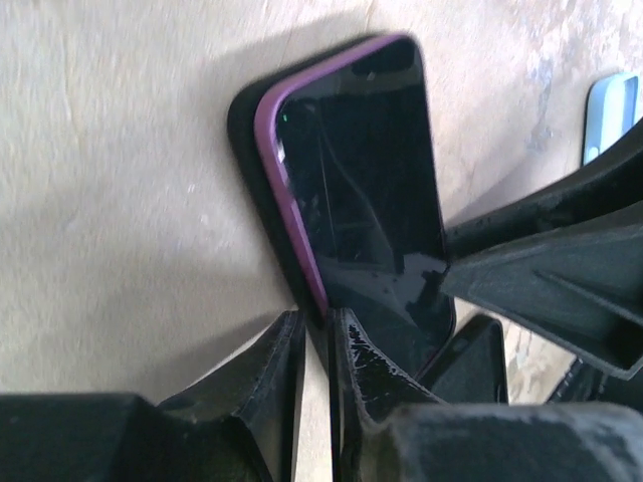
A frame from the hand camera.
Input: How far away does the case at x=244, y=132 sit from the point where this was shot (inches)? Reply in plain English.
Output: The depth is 4.9 inches.
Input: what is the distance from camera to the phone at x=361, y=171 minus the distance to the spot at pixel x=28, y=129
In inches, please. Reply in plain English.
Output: by 1.7 inches
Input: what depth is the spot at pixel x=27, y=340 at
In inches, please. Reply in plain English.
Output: It's roughly 4.2 inches from the lens.
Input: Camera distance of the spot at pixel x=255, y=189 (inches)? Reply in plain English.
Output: 5.2 inches or so.
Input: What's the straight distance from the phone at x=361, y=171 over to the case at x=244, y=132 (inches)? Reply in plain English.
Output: Roughly 1.6 inches in a straight line.
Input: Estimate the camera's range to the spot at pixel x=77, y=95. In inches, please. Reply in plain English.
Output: I'd say 4.1 inches.
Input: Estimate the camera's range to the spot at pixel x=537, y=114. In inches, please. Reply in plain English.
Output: 9.8 inches.
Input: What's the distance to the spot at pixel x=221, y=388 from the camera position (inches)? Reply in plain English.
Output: Somewhere near 3.2 inches.
